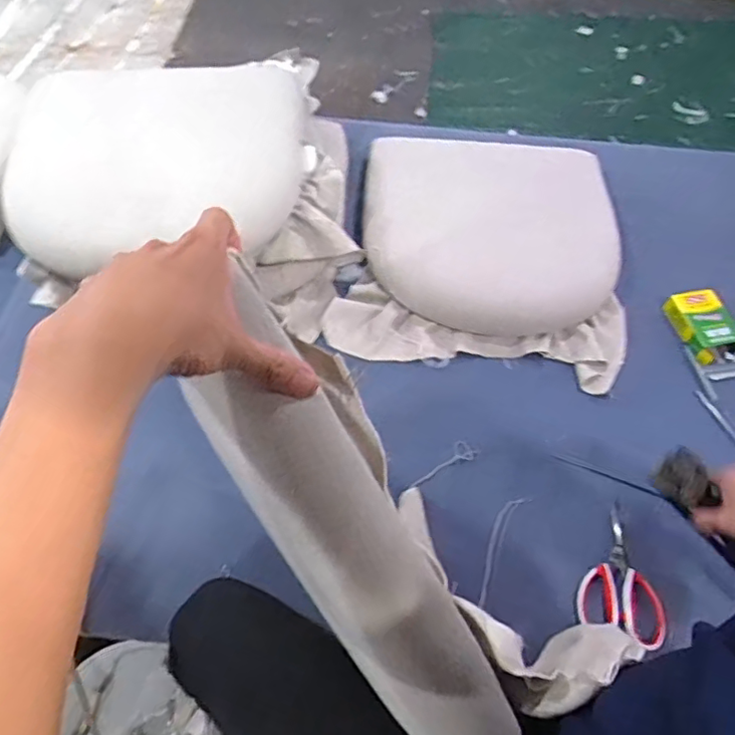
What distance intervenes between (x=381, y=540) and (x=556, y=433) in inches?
22.93

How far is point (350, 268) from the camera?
3.348 ft

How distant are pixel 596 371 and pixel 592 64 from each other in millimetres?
2141

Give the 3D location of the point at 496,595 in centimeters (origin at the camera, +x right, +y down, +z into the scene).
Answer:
(16.9, 30.0, 76.8)

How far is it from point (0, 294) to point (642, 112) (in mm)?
2407

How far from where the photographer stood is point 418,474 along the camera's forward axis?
839 millimetres

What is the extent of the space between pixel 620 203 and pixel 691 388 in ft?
1.315

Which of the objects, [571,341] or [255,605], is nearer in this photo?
[255,605]

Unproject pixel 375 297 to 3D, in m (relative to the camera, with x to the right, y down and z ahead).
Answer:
(0.013, -0.118, 0.988)

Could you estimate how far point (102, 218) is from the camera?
0.871 m

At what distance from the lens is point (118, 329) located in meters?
0.229

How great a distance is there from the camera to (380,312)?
3.198ft

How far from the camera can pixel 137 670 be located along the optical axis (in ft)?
3.575

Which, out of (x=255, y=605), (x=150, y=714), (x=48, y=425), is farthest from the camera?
(x=150, y=714)

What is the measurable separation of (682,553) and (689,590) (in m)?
0.047

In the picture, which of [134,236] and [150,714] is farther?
[150,714]

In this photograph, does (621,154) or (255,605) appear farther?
(621,154)

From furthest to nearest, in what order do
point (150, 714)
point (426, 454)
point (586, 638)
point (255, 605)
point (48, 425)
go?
point (150, 714) > point (426, 454) > point (255, 605) > point (586, 638) > point (48, 425)

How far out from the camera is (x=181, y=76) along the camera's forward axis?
1007mm

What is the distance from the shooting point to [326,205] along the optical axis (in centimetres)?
95.0

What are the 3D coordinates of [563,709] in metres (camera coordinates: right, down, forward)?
(0.133, 0.231, 0.396)

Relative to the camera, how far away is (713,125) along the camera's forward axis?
7.520 feet

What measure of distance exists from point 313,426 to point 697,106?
8.491ft
